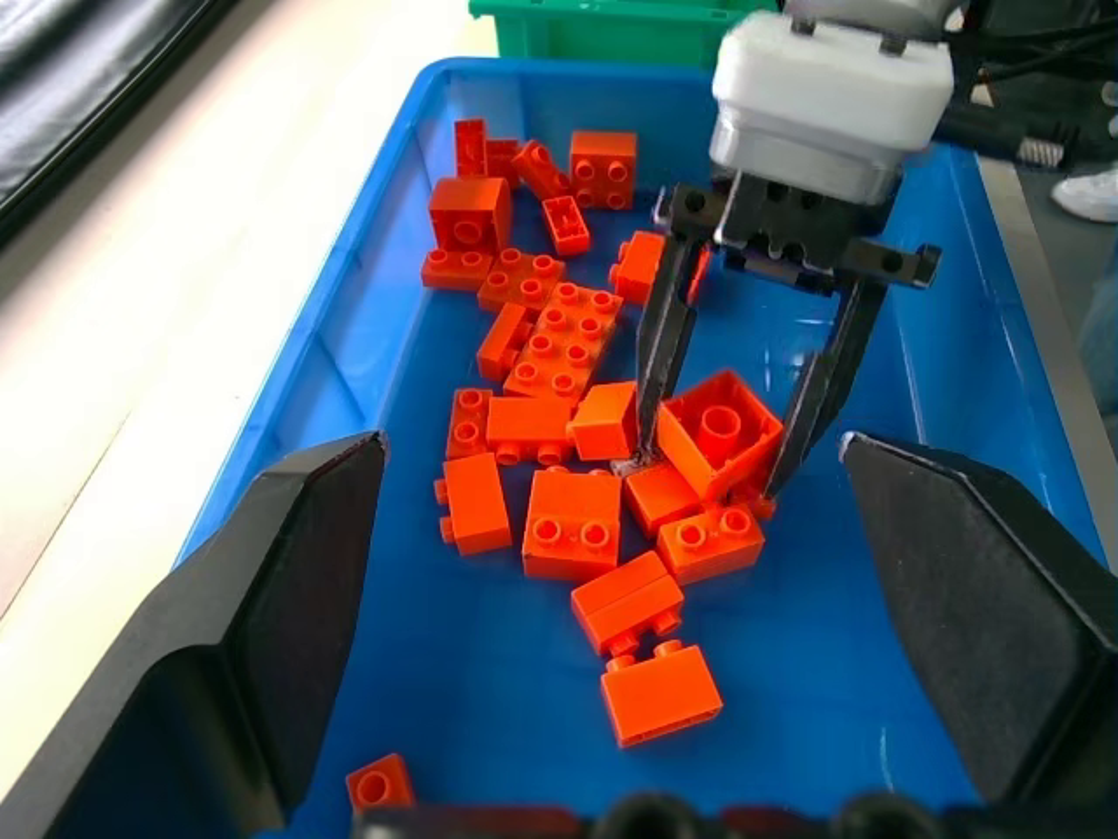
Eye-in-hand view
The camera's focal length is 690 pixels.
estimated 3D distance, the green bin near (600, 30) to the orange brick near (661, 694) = 27.6 centimetres
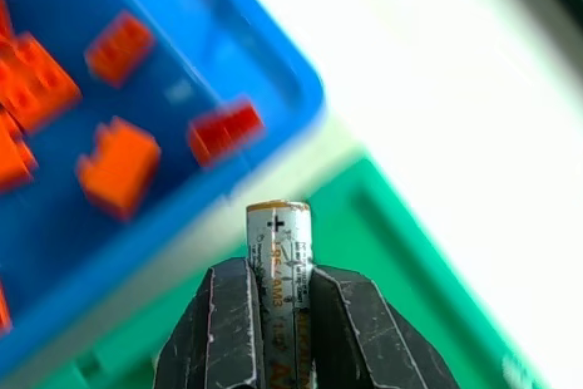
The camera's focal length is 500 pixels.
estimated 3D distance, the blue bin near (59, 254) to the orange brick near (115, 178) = 4.0 centimetres
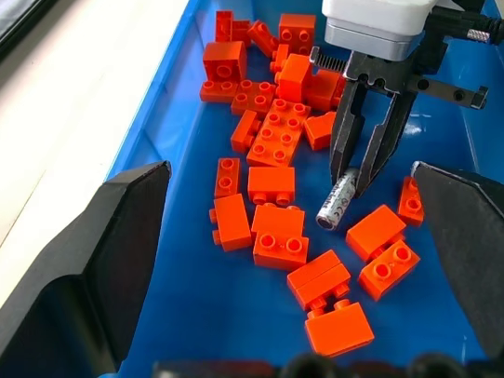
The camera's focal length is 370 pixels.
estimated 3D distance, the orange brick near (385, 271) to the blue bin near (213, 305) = 9.4 centimetres
